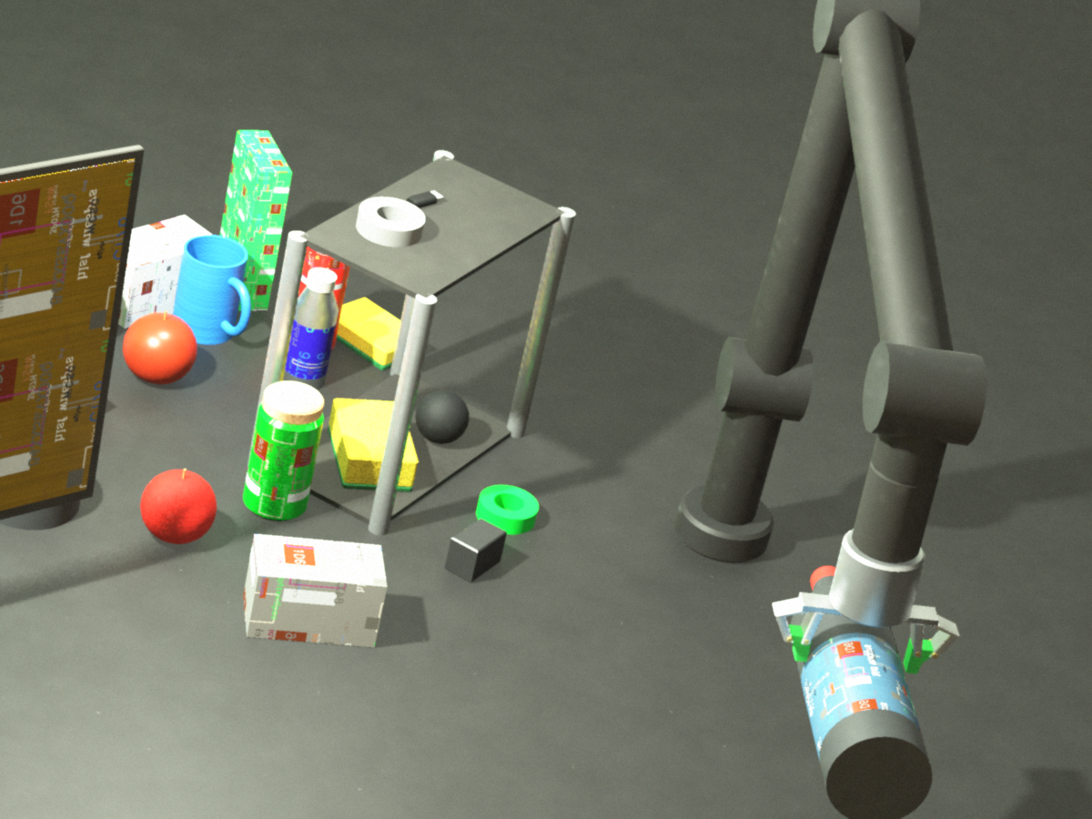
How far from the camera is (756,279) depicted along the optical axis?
12.487 ft

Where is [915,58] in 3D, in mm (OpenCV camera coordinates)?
(523, -496, 4461)

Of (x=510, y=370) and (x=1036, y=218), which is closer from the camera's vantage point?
(x=510, y=370)

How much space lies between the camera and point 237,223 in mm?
3488

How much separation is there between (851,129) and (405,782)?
0.716 meters

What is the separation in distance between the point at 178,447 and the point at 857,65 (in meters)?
0.830

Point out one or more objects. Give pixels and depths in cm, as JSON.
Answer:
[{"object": "plug", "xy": [424, 198], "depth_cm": 320.3}]

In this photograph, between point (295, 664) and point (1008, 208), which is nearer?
point (295, 664)

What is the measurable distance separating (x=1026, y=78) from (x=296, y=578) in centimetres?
187.8

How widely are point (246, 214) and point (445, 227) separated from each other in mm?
362

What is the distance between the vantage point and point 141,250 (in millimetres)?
3414

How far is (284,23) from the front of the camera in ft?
13.614

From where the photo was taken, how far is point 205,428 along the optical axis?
3287 mm

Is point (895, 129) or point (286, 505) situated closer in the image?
point (895, 129)

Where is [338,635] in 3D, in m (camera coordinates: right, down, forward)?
(-0.197, 0.215, 3.007)

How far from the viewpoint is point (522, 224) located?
321.9 cm

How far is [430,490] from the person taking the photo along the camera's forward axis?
10.719 ft

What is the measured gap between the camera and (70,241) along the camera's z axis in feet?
9.078
